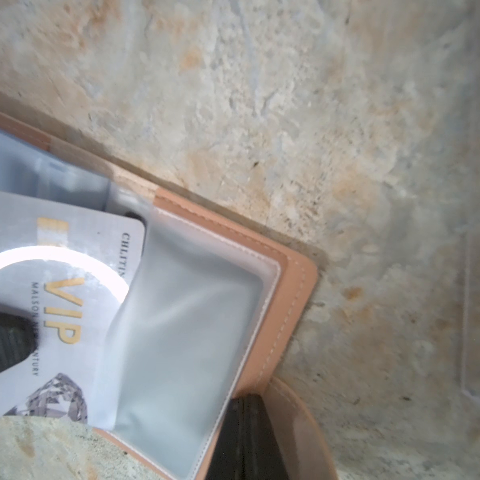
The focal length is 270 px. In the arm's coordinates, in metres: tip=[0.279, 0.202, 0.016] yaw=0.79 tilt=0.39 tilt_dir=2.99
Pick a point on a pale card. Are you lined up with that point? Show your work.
Pale card: at (39, 257)
Going straight down, the gripper lands at: (252, 395)
Gap right in the image ≈ -0.070 m
Gap up in the image ≈ 0.048 m
Image right, in the arm's axes = (cos(yaw), sin(yaw)) = (cos(0.79), sin(0.79)) = (0.704, 0.710)
Image up, in the arm's axes = (-sin(yaw), cos(yaw)) = (-0.710, 0.704)
Move = gap right × image right + gap up × image up = -0.070 × (0.704, 0.710) + 0.048 × (-0.710, 0.704) = (-0.083, -0.016) m
Goal = tip + move = (0.279, 0.202) + (-0.083, -0.016) = (0.196, 0.186) m
Distance to move = √((-0.083)² + (-0.016)²) = 0.085 m
Lined up (within 0.02 m)? 0.085 ≥ 0.02, so no
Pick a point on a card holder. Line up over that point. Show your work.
Card holder: at (297, 282)
Going straight down, the gripper lands at: (252, 395)
Gap right in the image ≈ 0.016 m
Gap up in the image ≈ 0.042 m
Image right, in the arm's axes = (cos(yaw), sin(yaw)) = (cos(0.79), sin(0.79)) = (0.704, 0.710)
Image up, in the arm's axes = (-sin(yaw), cos(yaw)) = (-0.710, 0.704)
Move = gap right × image right + gap up × image up = 0.016 × (0.704, 0.710) + 0.042 × (-0.710, 0.704) = (-0.019, 0.041) m
Goal = tip + move = (0.279, 0.202) + (-0.019, 0.041) = (0.260, 0.243) m
Distance to move = √((-0.019)² + 0.041²) = 0.045 m
Lined up before the move (within 0.02 m)? 0.045 ≥ 0.02, so no
